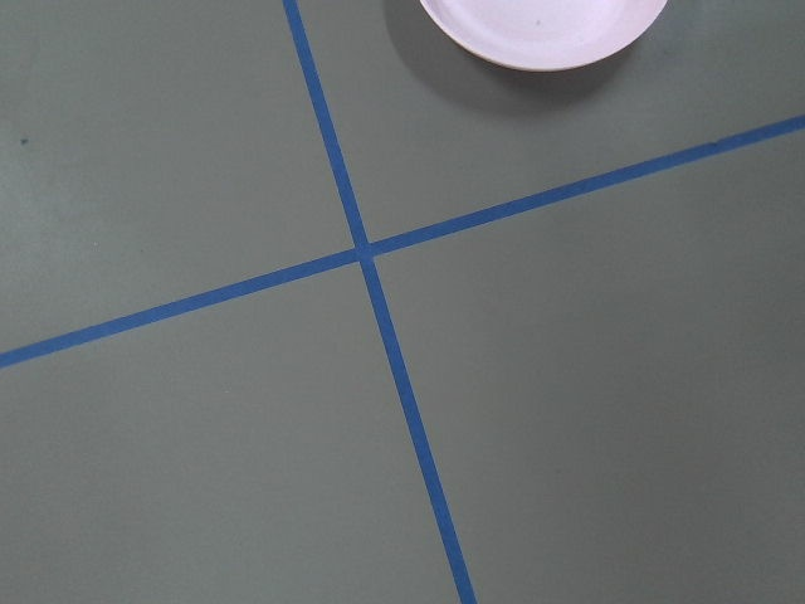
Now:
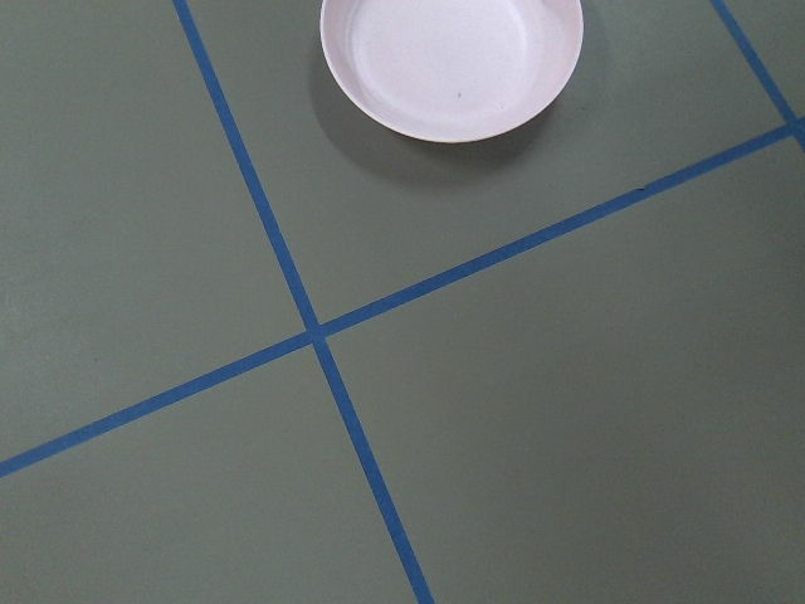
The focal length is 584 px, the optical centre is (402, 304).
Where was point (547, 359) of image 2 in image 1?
[594, 305]
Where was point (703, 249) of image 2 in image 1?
[768, 213]
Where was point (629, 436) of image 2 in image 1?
[666, 390]
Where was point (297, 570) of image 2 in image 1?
[322, 479]
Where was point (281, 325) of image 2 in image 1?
[329, 239]
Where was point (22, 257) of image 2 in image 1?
[74, 140]
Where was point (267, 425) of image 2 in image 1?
[306, 337]
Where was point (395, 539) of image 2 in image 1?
[421, 461]
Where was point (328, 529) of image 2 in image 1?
[357, 443]
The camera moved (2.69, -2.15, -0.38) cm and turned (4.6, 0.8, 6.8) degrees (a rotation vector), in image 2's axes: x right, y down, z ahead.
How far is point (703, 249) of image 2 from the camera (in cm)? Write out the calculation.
In image 1: (768, 213)
Lens distortion: small
With the camera's turn undone = (768, 213) rotated by (-4.6, -0.8, -6.8) degrees = (742, 220)
Disparity in x = 742 - 703 = 39 px
Pixels from centre = 742 - 402 = 340 px
Depth = (focal length * move right - pixels from centre * move ahead) / disparity = (584 * 2.69 - 340 * (-0.38)) / 39 = (1570.96 - (-129.2)) / 39 = 1700.16 / 39 = 43.6 cm
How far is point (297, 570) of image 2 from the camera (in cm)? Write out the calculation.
In image 1: (322, 479)
Lens distortion: small
With the camera's turn undone = (322, 479) rotated by (-4.6, -0.8, -6.8) degrees = (336, 541)
Disparity in x = 336 - 297 = 39 px
Pixels from centre = 336 - 402 = -66 px
Depth = (focal length * move right - pixels from centre * move ahead) / disparity = (584 * 2.69 - (-66) * (-0.38)) / 39 = (1570.96 - 25.08) / 39 = 1545.88 / 39 = 39.6 cm
